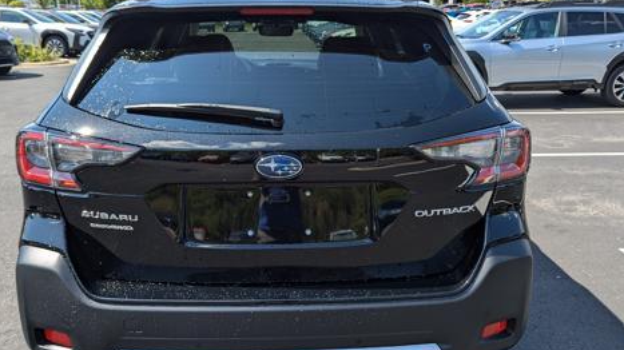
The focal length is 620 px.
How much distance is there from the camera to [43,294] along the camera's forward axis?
2.21 metres

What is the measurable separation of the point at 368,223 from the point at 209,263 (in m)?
0.59

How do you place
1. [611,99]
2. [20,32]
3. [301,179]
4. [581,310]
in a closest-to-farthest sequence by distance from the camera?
[301,179] → [581,310] → [611,99] → [20,32]

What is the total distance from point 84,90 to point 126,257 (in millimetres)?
661

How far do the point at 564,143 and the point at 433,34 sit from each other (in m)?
6.56

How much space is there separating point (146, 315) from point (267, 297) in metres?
0.43

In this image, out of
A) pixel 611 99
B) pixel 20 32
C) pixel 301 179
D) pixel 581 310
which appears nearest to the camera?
pixel 301 179

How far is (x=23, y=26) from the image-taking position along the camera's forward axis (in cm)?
2064

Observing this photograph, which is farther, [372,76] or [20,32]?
[20,32]

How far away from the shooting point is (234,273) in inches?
88.1

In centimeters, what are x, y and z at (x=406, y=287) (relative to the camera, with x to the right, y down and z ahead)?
(34, 41, 226)

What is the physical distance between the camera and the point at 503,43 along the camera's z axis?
37.1 feet

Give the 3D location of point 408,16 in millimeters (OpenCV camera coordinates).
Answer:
(387, -638, 2503)

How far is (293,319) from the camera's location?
85.2 inches

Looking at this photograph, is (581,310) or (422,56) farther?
(581,310)

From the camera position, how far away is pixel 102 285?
2219 mm

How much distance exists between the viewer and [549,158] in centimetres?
761

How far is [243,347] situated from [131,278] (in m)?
0.48

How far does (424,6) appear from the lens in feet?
8.29

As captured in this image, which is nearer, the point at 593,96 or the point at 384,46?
the point at 384,46

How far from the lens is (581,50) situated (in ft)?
37.3

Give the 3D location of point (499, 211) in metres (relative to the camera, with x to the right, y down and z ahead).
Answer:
(0.71, 0.14, 2.36)

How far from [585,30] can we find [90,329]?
11442mm
